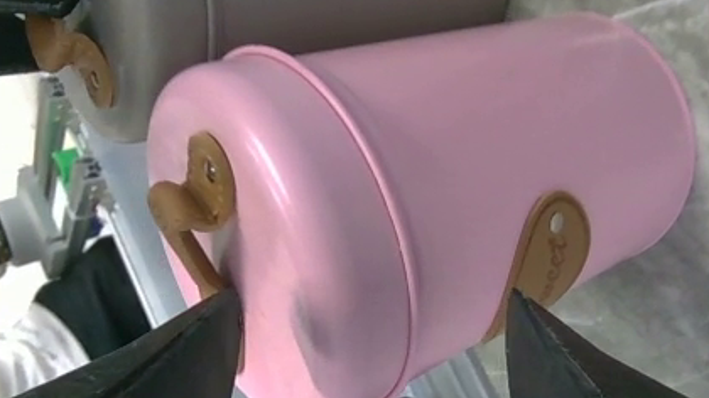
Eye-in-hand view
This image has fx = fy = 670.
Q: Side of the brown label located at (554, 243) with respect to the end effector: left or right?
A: right
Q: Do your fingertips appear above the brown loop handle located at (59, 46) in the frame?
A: no
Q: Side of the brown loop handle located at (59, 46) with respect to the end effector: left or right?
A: left
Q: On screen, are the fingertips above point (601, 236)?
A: no
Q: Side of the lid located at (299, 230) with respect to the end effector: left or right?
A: left
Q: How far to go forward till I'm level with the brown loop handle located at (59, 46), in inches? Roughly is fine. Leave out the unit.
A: 4
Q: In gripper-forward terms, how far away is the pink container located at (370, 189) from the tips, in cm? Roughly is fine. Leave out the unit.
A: 2
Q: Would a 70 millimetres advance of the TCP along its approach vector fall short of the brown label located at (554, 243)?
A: no
